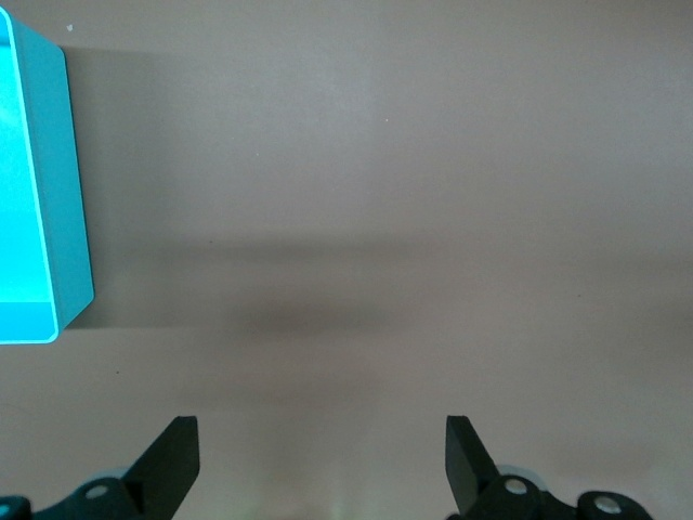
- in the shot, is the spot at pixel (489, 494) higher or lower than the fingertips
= lower
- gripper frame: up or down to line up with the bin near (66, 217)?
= up
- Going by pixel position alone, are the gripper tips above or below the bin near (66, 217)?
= below
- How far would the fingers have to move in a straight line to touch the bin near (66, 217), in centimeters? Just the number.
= 44.1
